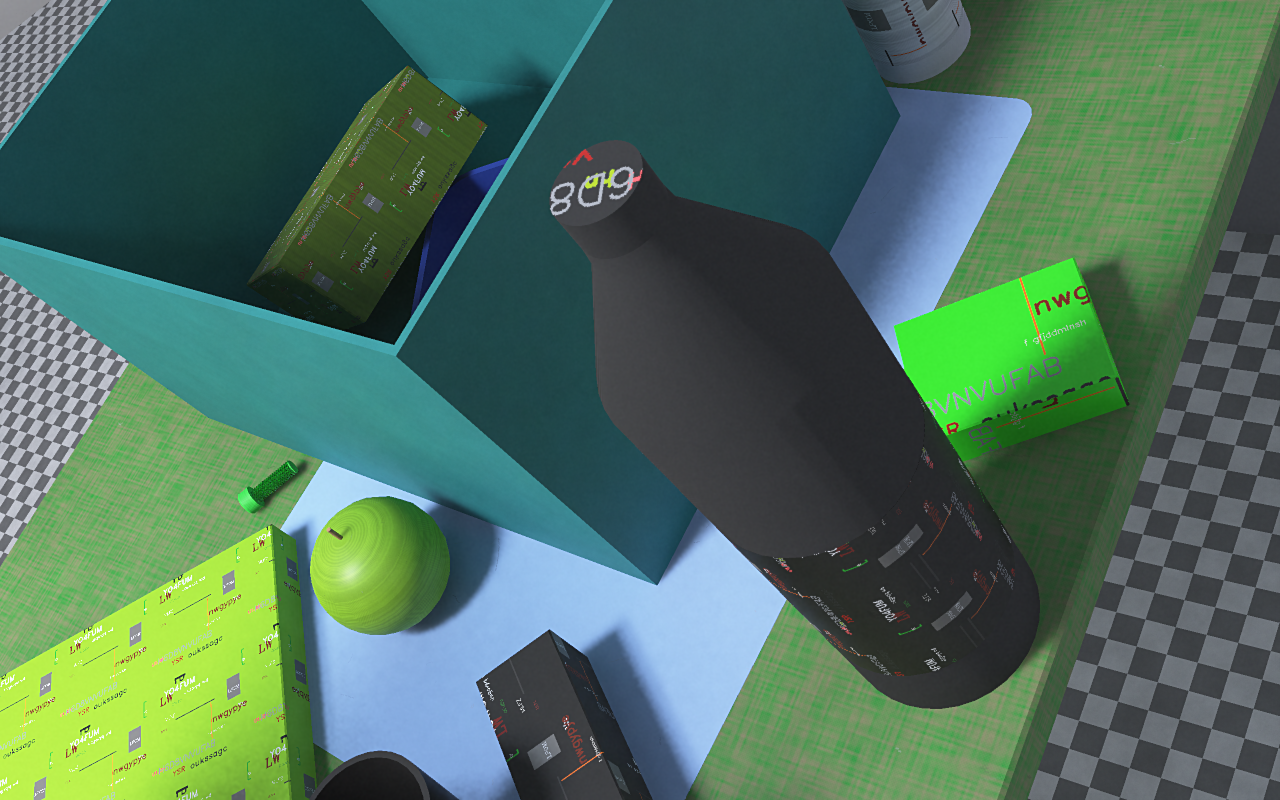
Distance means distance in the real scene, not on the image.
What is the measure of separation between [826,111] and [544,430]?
0.800 ft

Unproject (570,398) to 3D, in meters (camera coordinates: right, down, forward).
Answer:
(-0.031, -0.001, 0.620)

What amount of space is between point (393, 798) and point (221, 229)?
44.4 cm

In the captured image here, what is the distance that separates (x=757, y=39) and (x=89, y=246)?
1.448 feet

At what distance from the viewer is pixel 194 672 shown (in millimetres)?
792

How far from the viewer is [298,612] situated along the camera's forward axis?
0.804m

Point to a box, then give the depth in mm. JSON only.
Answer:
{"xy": [368, 204], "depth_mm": 842}

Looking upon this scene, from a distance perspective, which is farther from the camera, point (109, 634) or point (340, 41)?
point (340, 41)

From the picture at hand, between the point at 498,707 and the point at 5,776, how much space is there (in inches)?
14.10

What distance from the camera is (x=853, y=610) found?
20.32 inches

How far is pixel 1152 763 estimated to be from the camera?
142.3cm

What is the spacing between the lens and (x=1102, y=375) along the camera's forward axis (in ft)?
1.996

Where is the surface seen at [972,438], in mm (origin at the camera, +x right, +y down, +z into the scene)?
(152, 18, 635)

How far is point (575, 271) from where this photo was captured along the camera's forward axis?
606 millimetres

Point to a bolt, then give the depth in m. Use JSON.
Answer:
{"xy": [266, 488], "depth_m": 0.865}

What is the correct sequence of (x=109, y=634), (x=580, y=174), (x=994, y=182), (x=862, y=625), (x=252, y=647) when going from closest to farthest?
(x=580, y=174)
(x=862, y=625)
(x=994, y=182)
(x=252, y=647)
(x=109, y=634)

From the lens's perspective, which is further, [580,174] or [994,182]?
[994,182]

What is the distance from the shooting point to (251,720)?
751mm

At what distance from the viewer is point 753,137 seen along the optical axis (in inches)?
26.90
